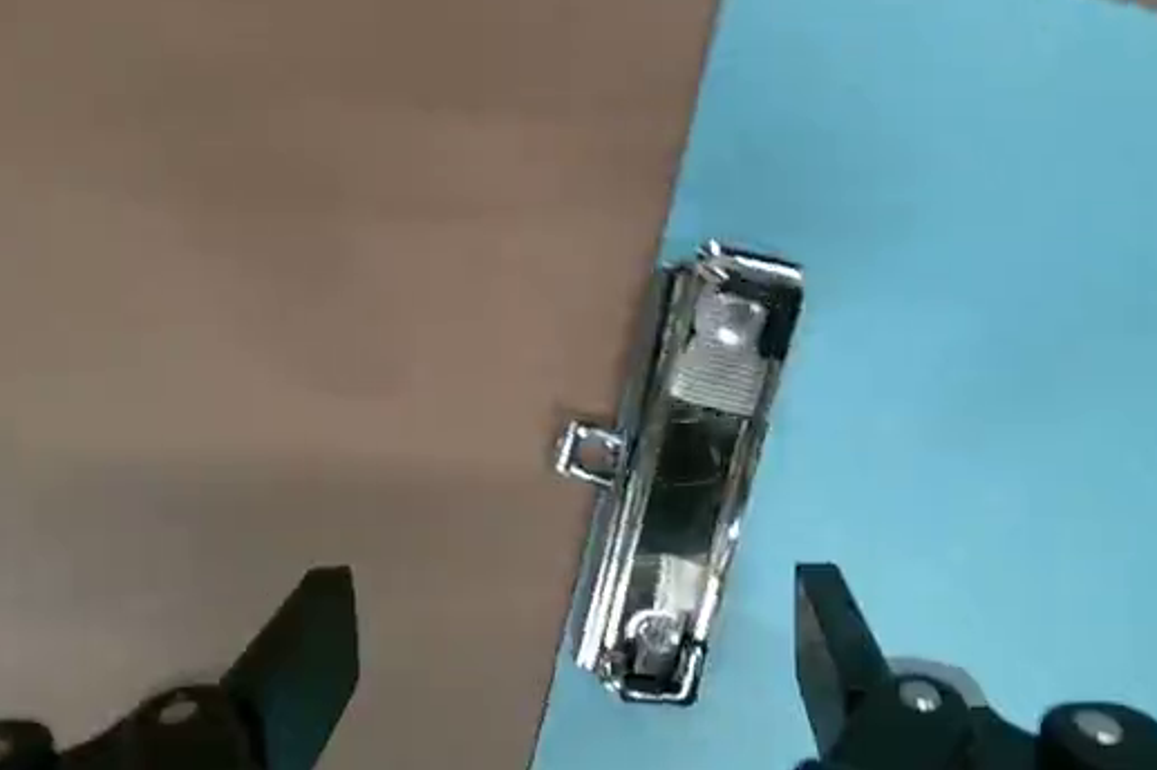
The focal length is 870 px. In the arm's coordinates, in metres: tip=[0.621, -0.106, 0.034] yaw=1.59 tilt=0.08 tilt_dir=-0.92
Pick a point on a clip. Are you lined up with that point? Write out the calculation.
Clip: pixel (694, 477)
Spot straight below the gripper: (595, 521)
Error right in the image ≈ 0.020 m
Error up in the image ≈ 0.011 m
Image right, in the arm's axes = (cos(yaw), sin(yaw)) = (cos(1.59), sin(1.59)) = (-0.019, 1.000)
Image up, in the arm's axes = (-sin(yaw), cos(yaw)) = (-1.000, -0.019)
Move = error right × image right + error up × image up = 0.020 × (-0.019, 1.000) + 0.011 × (-1.000, -0.019) = (-0.011, 0.020) m
New position = tip + move = (0.621, -0.106) + (-0.011, 0.020) = (0.610, -0.086) m
Length of the move = √((-0.011)² + 0.020²) = 0.023 m
Lined up (within 0.02 m)? 0.023 ≥ 0.02, so no
